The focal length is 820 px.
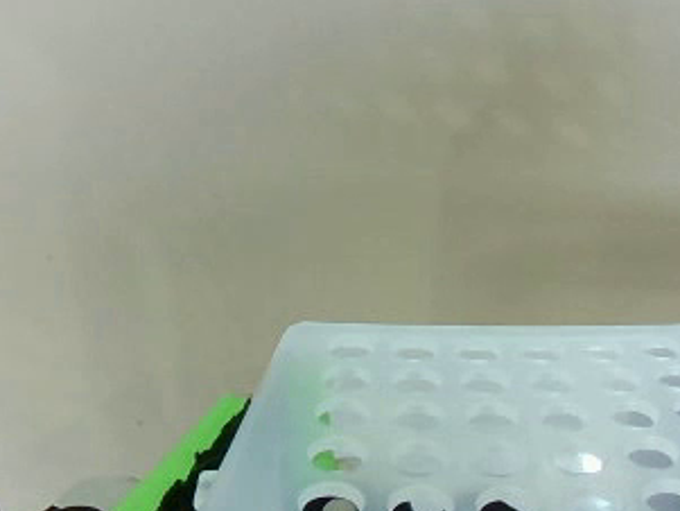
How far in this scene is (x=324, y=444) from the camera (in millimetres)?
117

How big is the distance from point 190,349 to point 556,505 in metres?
0.122

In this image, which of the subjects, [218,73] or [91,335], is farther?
[91,335]

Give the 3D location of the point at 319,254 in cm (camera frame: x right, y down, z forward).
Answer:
(-0.5, 0.0, 18.9)

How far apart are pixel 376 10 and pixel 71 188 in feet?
0.287

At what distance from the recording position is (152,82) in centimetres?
18.0

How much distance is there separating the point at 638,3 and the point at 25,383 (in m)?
0.187

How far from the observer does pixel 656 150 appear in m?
0.166

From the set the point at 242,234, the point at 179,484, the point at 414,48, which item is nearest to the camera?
the point at 179,484

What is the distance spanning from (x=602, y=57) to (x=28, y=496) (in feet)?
0.678

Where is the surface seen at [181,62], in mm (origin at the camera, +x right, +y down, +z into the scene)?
(-35, -43, 177)

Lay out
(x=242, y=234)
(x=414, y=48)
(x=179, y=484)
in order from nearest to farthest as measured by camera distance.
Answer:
(x=179, y=484) → (x=414, y=48) → (x=242, y=234)

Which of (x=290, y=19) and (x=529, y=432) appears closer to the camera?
(x=529, y=432)

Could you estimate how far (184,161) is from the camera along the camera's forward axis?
186 mm

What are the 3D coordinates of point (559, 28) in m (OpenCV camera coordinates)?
(0.046, -0.046, 0.160)

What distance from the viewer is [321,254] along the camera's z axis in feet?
0.619

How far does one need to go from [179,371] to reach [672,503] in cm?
13.6

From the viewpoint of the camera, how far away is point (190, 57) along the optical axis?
0.176 metres

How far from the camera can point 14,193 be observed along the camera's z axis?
0.198 m

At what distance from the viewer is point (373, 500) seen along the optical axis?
10.3 centimetres

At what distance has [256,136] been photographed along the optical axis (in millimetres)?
181

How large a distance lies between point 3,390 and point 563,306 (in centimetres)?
15.7
